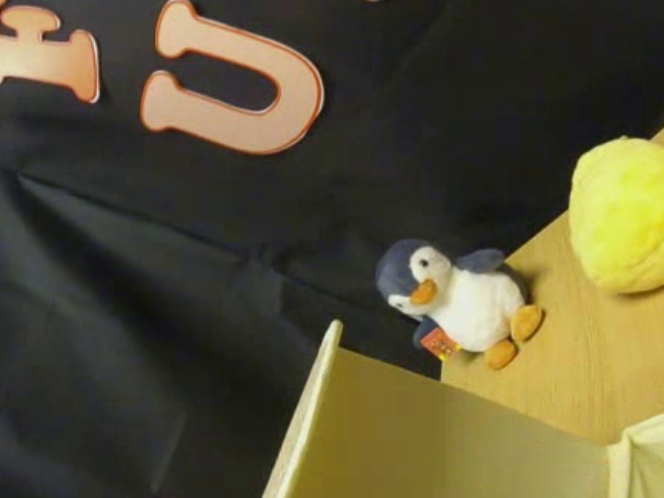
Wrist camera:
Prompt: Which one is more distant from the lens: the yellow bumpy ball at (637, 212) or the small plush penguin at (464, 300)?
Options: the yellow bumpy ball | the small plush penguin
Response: the small plush penguin

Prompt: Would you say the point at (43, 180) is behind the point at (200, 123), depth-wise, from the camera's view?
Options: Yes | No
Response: Yes

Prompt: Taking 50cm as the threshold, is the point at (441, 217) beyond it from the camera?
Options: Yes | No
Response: Yes

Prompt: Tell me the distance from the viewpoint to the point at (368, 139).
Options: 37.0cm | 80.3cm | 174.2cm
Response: 80.3cm

